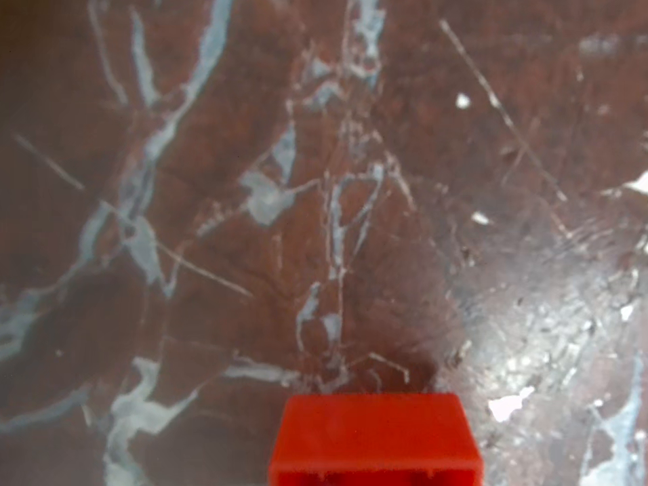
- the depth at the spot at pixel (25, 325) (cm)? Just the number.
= 8.9
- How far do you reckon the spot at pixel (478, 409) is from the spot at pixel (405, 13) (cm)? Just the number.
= 6.9
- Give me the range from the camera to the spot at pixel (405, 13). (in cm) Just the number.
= 7.4
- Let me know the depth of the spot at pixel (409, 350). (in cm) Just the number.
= 8.5
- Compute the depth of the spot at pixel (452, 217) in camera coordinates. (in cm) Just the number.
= 8.0
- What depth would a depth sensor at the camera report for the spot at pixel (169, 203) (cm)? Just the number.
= 8.3
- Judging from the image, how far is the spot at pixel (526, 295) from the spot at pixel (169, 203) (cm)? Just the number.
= 6.6
